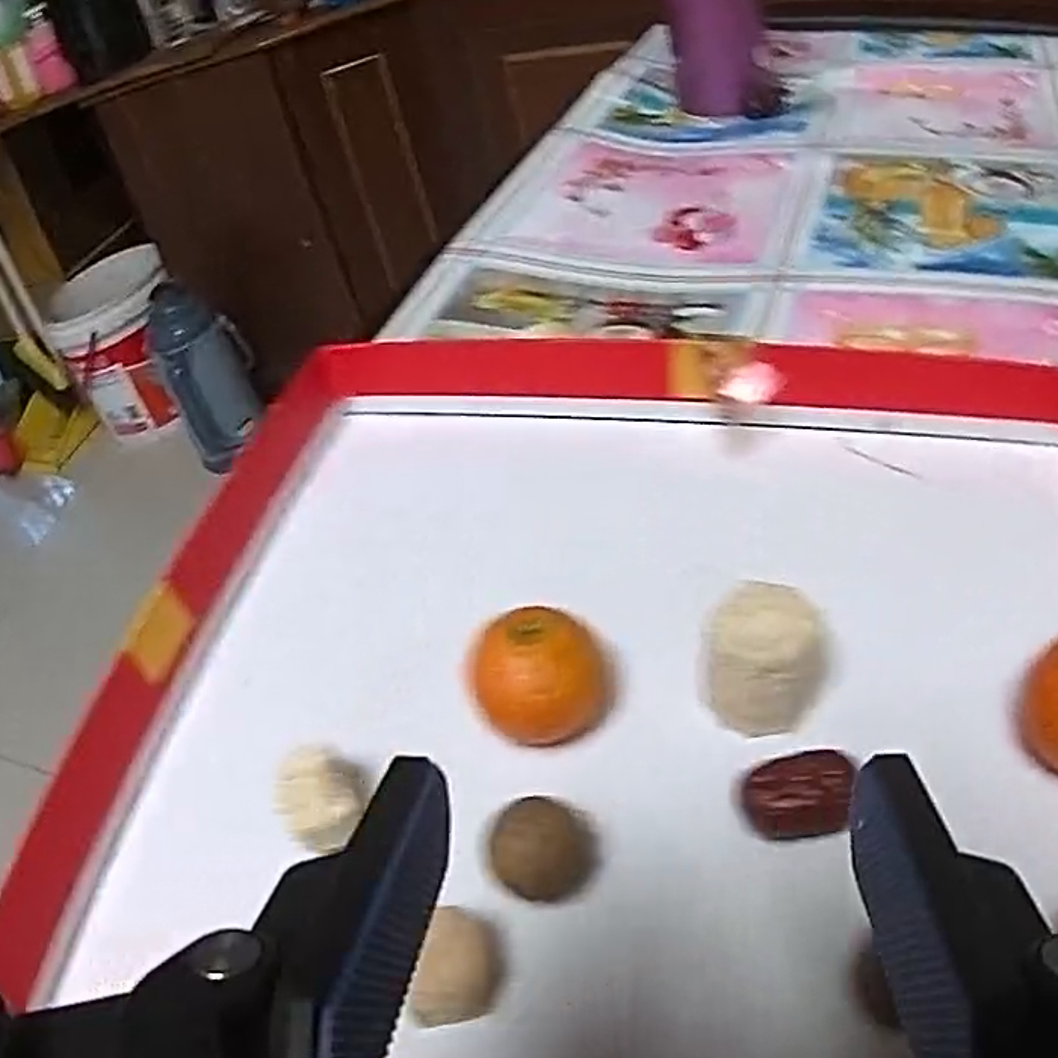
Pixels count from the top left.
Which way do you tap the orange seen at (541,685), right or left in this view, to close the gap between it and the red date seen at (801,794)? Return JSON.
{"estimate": "right"}
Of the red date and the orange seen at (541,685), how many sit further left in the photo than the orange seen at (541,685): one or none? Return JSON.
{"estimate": "none"}
